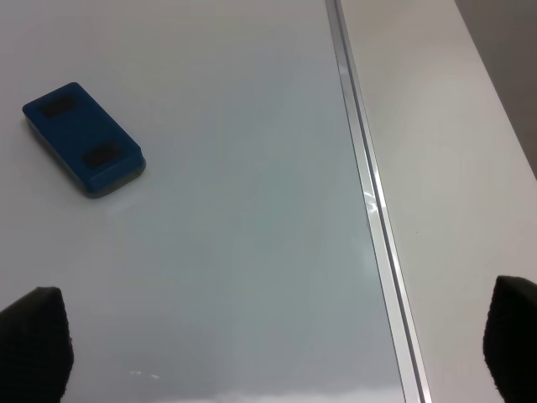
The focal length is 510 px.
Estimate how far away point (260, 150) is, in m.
0.466
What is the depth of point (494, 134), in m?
0.494
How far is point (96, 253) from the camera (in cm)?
39.3
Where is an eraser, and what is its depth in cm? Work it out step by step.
Pixel: (82, 138)
Edge pixels: (57, 160), (110, 116)
Span in pixels = √((110 − 57)² + (160 − 116)²) = 69 px
True span ≈ 5.7 cm
Distance = focal length × true span / span in pixels = 510 × 5.7 / 69 = 42.1 cm
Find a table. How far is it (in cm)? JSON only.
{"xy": [453, 168], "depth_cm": 46.5}
